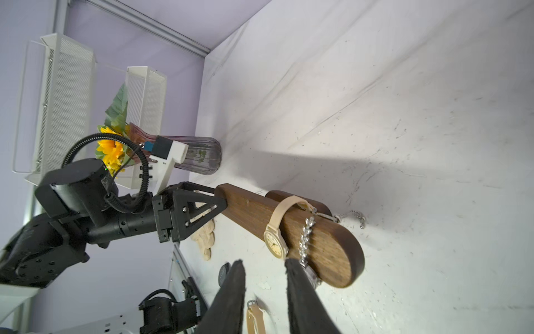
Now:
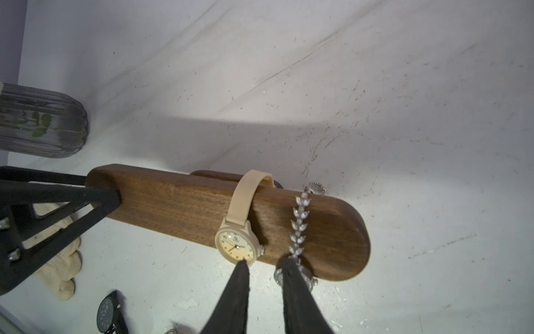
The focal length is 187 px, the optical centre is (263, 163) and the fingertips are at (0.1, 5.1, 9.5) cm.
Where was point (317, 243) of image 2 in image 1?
[319, 254]
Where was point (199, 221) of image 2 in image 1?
[259, 224]
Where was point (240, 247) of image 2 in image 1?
[276, 245]
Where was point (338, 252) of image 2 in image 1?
[332, 264]
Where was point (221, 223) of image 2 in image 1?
[266, 227]
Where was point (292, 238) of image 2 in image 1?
[301, 246]
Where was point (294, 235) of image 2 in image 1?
[302, 245]
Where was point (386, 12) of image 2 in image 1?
[430, 51]
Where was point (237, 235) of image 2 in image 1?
[273, 237]
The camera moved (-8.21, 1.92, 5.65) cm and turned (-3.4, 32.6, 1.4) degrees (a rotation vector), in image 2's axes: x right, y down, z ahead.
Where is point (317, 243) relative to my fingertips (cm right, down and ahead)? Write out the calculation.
Same point in image 1: (319, 254)
Lens distortion: small
With the camera's turn undone = (319, 254) rotated by (3.4, -32.6, -1.4) degrees = (212, 240)
Parallax in x = 212 − 317 = -105 px
Pixels from centre = 212 − 263 = -51 px
Depth = (focal length × move right − pixels from centre × move ahead) / parallax = (187 × (-8.21) − (-51) × 5.65) / (-105) = (-1535.27 − (-288.15)) / (-105) = -1247.12 / (-105) = 11.9 cm
Right of the camera ≈ 3.4 cm
Down from the camera ≈ 4.8 cm
From the fingertips = (right, down, depth) − fingertips = (3.4, 4.8, 11.9) − (0.1, 5.1, 9.5) = (3.3, -0.3, 2.4) cm
Between the fingers? no
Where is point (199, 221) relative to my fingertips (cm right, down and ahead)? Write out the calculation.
Same point in image 1: (259, 224)
Lens distortion: small
With the camera's turn undone = (259, 224) rotated by (3.4, -32.6, -1.4) degrees = (141, 224)
Parallax in x = 141 − 199 = -58 px
Pixels from centre = 141 − 263 = -122 px
Depth = (focal length × move right − pixels from centre × move ahead) / parallax = (187 × (-8.21) − (-122) × 5.65) / (-58) = (-1535.27 − (-689.3)) / (-58) = -845.97 / (-58) = 14.6 cm
Right of the camera ≈ -5.0 cm
Down from the camera ≈ 4.2 cm
From the fingertips = (right, down, depth) − fingertips = (-5.0, 4.2, 14.6) − (0.1, 5.1, 9.5) = (-5.1, -0.9, 5.1) cm
Between the fingers? no
